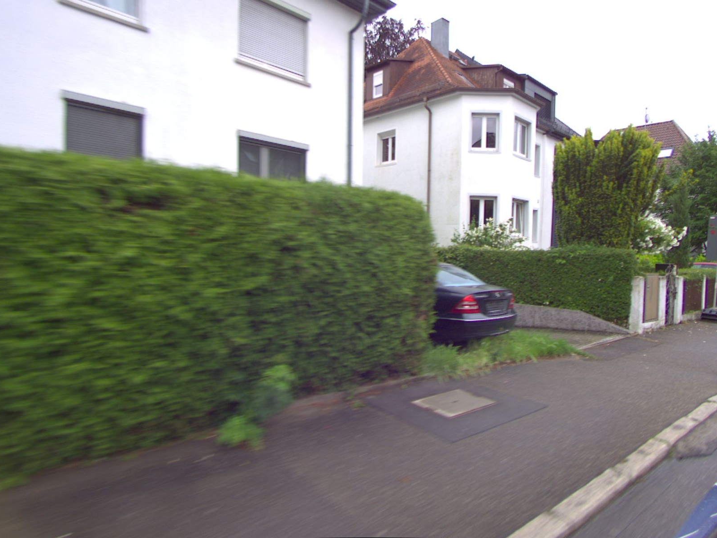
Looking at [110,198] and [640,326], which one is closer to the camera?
[110,198]

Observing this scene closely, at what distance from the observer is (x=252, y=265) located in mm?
3460

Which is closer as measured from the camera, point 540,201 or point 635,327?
point 635,327

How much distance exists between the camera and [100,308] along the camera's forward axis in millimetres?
2821

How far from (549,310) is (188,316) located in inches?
387

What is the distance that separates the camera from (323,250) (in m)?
3.88

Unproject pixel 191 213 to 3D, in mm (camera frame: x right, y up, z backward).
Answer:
(-1172, 374, -3155)

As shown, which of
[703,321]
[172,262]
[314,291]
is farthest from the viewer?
[703,321]

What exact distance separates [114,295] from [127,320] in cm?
18

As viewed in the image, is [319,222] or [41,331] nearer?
[41,331]

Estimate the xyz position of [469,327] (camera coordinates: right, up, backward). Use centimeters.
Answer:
(162, -82, -643)

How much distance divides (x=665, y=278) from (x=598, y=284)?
1787 mm

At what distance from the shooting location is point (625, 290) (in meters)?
9.84

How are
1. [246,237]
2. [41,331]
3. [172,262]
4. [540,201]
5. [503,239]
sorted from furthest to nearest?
1. [540,201]
2. [503,239]
3. [246,237]
4. [172,262]
5. [41,331]

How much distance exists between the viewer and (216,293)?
129 inches

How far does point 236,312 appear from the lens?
343cm

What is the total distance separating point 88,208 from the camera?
9.11 ft

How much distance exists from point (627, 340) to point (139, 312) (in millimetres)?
9109

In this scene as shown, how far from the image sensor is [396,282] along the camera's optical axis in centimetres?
468

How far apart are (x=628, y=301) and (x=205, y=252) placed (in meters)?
9.81

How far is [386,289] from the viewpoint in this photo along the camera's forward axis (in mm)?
4555

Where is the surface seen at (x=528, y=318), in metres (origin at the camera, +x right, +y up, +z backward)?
(4.38, -1.23, -11.38)

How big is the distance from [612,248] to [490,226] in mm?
5906
